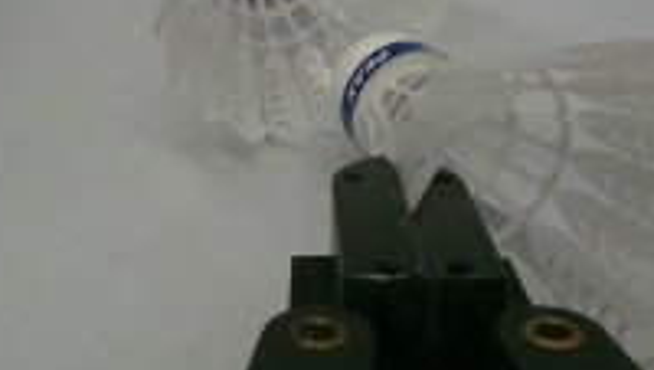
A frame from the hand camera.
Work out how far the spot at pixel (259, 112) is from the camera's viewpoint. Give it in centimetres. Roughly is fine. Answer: 17 centimetres
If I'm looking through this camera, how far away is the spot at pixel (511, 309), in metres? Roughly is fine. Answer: 0.07 metres
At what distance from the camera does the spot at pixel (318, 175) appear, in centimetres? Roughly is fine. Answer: 16 centimetres
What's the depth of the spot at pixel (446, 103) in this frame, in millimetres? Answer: 119 millimetres
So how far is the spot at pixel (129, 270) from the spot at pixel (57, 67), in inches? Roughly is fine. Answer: 3 inches
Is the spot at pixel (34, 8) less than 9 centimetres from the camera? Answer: no
